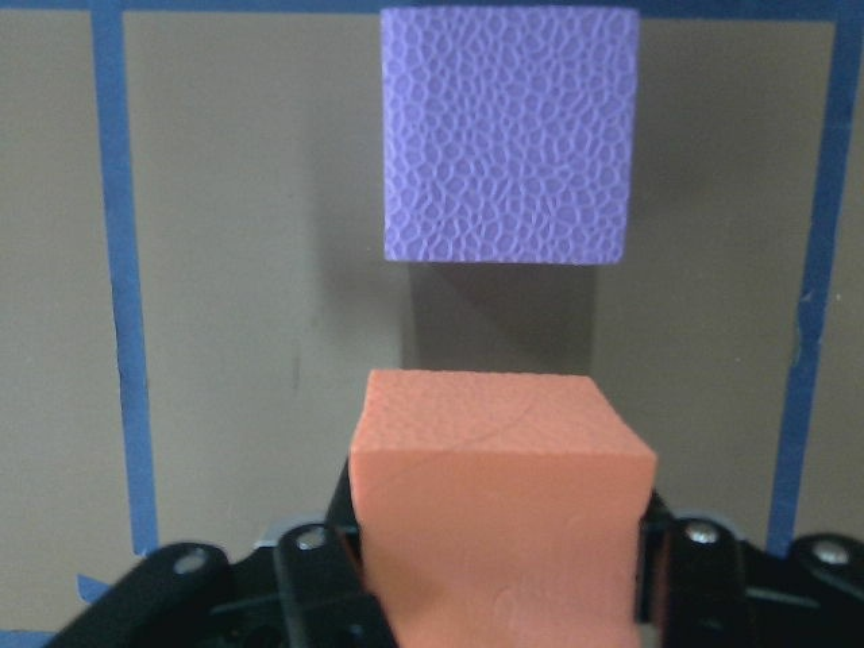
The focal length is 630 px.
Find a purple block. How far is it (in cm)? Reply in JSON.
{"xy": [509, 135], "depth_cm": 14.5}
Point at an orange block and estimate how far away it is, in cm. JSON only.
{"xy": [500, 501], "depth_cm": 12.2}
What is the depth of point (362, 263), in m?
0.217
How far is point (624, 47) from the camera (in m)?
0.141
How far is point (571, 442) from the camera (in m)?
0.125
